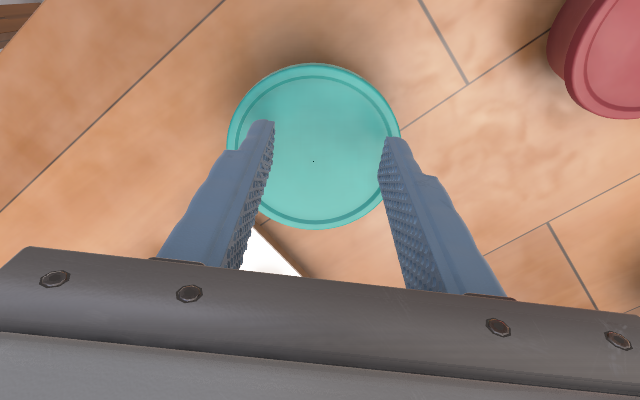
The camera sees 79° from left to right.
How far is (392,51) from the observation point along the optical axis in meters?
0.26

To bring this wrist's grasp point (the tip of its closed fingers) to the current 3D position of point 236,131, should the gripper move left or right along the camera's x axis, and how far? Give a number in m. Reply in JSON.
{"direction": "left", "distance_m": 0.052}

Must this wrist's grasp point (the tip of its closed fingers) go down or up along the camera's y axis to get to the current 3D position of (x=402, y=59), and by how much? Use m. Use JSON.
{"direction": "up", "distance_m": 0.068}

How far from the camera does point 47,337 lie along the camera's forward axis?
0.199ft

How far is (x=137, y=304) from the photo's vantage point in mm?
68

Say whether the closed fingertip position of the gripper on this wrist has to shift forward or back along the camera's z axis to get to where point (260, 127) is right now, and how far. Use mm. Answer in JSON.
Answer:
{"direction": "back", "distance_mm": 21}

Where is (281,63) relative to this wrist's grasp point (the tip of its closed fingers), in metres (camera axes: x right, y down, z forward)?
(-0.030, -0.066, 0.058)

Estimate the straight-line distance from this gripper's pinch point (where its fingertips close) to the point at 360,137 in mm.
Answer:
31

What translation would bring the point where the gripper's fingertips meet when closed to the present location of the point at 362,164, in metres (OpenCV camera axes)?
(0.022, 0.005, 0.030)

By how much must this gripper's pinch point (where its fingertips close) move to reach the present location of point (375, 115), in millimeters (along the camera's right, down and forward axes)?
(27, -21, 15)

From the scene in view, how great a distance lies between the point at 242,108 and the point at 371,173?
85mm

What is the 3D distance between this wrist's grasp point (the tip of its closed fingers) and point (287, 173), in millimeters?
42

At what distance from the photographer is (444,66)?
10.41 inches

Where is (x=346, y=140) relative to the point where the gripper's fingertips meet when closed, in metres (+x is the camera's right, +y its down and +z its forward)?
(0.011, -0.008, 0.022)

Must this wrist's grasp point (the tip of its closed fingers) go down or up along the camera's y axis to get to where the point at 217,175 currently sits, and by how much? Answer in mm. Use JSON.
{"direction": "down", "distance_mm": 18}

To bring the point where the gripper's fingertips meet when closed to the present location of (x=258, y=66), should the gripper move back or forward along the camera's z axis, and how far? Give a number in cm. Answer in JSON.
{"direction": "forward", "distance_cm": 5.9}

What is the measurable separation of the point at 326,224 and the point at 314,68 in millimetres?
98

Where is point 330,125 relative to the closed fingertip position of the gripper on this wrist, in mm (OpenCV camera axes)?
(2, -16, 18)

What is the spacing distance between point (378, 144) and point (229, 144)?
87 millimetres

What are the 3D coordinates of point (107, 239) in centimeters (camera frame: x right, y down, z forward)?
(-18.3, 3.4, 33.7)
